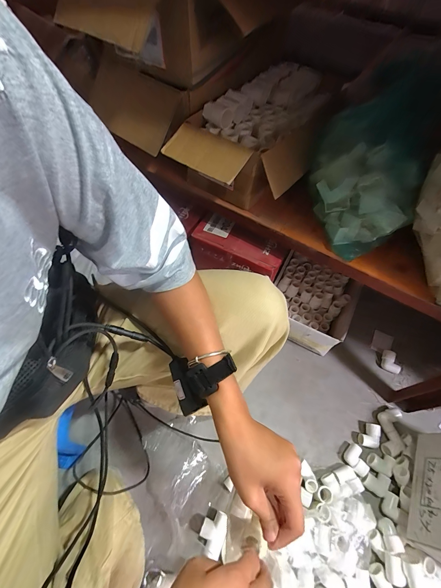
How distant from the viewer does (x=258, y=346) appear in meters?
0.354

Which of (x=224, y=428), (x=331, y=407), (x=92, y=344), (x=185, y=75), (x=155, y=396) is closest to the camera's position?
(x=224, y=428)

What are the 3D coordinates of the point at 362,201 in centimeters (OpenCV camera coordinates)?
(26.1, -17.0, 49.2)

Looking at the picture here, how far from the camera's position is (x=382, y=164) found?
1.665 ft

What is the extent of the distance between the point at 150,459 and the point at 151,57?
0.835 m

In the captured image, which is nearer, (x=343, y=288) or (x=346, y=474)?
(x=346, y=474)

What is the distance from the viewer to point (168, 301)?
1.077 feet

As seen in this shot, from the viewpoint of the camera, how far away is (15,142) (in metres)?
0.146

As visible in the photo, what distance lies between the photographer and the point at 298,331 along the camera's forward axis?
2.374ft

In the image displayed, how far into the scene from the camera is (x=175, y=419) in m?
0.667

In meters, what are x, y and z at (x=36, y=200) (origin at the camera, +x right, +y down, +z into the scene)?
(-0.126, -0.064, 0.183)

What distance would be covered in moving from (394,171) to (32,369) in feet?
2.172

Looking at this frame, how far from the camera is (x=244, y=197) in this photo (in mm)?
557

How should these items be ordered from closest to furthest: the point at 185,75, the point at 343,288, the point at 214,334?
1. the point at 214,334
2. the point at 185,75
3. the point at 343,288

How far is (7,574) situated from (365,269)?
0.635 m

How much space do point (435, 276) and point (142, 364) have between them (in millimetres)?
508

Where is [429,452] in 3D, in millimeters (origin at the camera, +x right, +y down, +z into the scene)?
(453, 344, 579)

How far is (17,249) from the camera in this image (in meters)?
0.186

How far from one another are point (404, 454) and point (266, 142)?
782 millimetres

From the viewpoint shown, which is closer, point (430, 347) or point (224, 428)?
point (224, 428)

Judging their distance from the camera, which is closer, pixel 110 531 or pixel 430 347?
pixel 110 531

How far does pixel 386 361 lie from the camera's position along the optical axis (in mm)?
758

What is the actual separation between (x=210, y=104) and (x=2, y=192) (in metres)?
0.493
